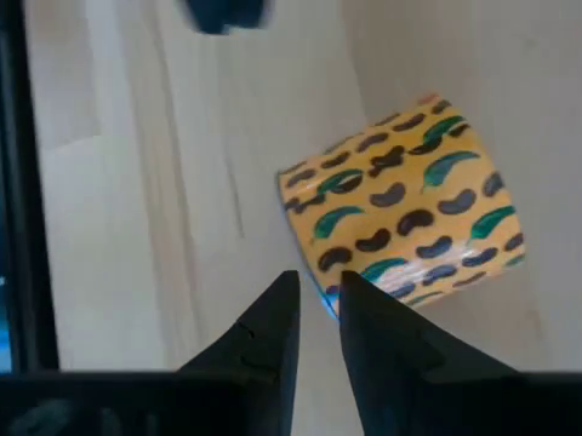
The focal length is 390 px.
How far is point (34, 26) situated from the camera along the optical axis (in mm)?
236

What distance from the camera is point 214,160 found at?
0.638ft

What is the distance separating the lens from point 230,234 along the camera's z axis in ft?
0.622

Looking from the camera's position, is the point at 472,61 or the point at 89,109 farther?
the point at 89,109

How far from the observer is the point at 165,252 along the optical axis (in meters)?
0.199

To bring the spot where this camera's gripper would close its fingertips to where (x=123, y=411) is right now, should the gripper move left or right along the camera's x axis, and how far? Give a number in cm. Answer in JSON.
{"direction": "left", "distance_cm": 2.4}

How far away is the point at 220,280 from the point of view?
0.622 feet

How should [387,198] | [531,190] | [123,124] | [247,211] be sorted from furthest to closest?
[123,124]
[247,211]
[531,190]
[387,198]

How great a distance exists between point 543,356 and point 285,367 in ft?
0.439

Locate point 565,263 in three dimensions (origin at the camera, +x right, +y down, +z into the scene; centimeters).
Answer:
(10.4, 1.7, 15.0)

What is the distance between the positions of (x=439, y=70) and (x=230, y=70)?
98mm

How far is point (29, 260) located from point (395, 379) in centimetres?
22.6

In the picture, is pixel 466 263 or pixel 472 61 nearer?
pixel 466 263

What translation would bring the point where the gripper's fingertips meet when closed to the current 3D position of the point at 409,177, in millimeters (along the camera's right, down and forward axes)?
(25, -30, 4)

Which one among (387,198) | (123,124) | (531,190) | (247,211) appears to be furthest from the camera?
(123,124)

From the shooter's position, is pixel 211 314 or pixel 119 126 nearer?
pixel 211 314

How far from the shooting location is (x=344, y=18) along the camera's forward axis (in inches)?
7.09

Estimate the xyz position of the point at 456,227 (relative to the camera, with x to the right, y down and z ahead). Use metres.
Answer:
(0.047, 0.003, 0.112)

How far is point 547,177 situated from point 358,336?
114 mm

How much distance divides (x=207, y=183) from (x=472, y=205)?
126 millimetres

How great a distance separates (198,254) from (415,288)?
112 millimetres

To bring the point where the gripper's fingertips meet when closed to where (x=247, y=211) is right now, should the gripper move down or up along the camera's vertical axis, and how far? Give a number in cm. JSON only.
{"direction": "up", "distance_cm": 2.1}

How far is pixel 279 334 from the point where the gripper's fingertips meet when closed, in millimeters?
46

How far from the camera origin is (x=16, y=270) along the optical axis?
22.3cm

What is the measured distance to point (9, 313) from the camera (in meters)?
0.221

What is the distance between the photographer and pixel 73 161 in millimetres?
220

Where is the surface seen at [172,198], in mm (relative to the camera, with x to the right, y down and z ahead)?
(-61, -10, 200)
